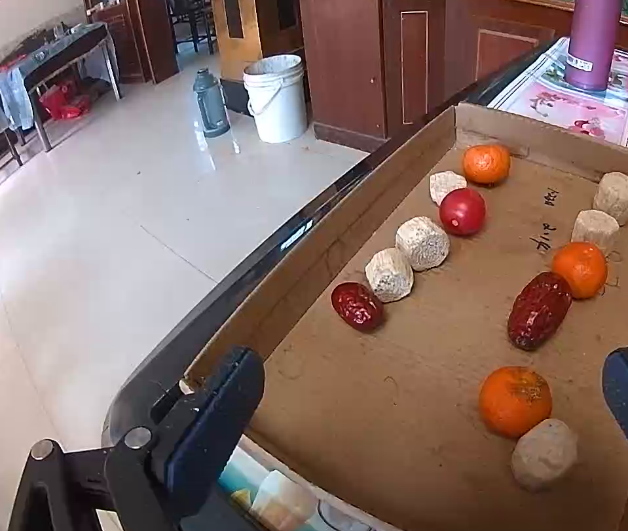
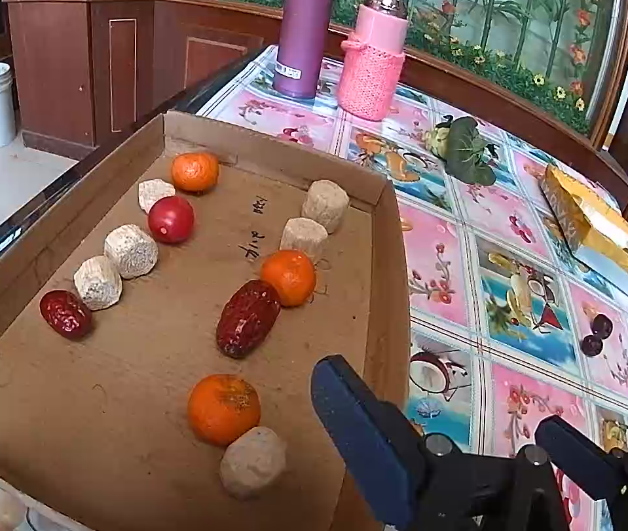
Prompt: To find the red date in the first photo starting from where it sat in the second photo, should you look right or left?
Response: right

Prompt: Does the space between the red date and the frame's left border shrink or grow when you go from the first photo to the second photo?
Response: shrink

